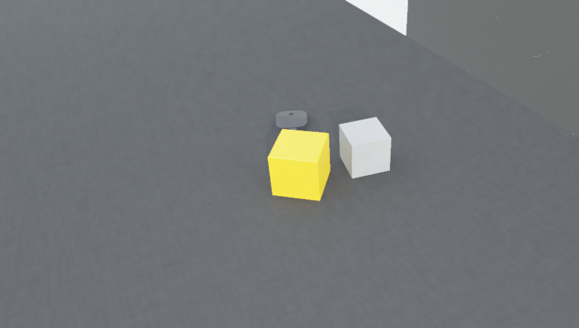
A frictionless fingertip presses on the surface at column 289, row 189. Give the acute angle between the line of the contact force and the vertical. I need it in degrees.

90

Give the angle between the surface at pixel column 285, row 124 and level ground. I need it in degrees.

2

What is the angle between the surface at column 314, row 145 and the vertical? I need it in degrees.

90

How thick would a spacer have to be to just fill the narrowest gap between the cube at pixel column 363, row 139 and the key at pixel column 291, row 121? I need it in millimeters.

30

